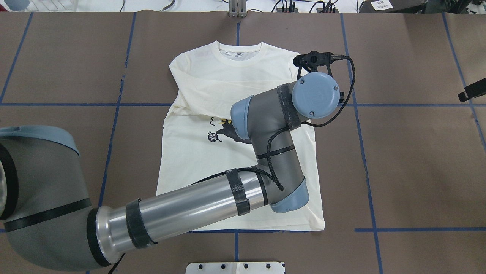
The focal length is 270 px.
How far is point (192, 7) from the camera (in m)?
1.19
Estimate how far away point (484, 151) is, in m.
0.85
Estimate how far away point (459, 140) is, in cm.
86.2
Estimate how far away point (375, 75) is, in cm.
94.2
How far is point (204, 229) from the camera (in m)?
0.76
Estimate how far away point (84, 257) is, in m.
0.40
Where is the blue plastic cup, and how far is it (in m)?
(14, 5), 1.075 m
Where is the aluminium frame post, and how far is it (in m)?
(237, 8), 0.989 m
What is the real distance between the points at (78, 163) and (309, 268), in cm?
62.0
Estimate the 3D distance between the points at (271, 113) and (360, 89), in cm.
59.9
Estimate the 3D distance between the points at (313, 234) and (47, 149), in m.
0.66
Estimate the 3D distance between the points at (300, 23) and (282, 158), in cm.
75.2
